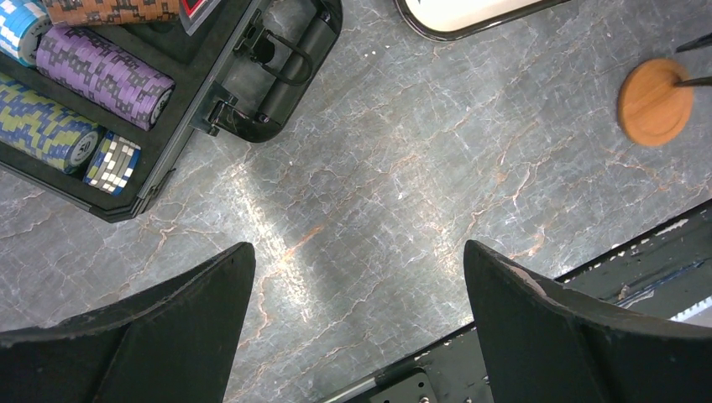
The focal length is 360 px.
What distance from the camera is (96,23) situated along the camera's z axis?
0.702 ft

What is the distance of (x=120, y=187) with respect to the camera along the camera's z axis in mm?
241

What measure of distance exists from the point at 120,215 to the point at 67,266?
0.100 meters

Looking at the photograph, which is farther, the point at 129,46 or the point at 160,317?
the point at 129,46

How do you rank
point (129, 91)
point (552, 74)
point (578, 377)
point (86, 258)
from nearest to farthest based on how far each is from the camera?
point (578, 377), point (129, 91), point (86, 258), point (552, 74)

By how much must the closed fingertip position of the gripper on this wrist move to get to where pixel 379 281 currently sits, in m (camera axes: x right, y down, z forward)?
(0.019, 0.060, 0.210)

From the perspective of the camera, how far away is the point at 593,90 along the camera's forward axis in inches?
14.59

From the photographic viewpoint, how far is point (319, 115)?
0.320m

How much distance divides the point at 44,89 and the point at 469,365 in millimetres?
440

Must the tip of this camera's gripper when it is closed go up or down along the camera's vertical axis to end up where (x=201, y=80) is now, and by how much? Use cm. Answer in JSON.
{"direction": "up", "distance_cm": 10.3}

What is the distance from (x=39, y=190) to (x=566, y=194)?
1.593 feet

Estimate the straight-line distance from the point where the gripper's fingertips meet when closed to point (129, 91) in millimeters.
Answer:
187

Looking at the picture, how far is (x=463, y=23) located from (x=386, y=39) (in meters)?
0.070

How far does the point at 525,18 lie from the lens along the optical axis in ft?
1.125

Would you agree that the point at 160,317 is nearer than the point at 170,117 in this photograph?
Yes

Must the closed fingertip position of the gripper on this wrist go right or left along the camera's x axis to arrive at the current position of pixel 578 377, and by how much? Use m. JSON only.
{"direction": "right", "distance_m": 0.044}

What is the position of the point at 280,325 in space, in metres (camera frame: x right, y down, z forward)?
(-0.077, 0.117, 0.347)

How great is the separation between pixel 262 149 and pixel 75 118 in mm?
130

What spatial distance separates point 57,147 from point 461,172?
317 millimetres

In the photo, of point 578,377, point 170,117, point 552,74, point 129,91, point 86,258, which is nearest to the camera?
point 578,377

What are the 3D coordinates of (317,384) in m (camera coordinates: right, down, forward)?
(-0.044, 0.184, 0.366)

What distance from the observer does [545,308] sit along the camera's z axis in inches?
3.25

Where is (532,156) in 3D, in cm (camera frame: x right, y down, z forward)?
(17.5, -4.7, 36.9)

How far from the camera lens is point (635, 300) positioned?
42.5 cm

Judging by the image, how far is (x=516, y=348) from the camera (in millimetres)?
98

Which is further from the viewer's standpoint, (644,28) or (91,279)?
(644,28)

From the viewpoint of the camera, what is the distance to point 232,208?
0.319 metres
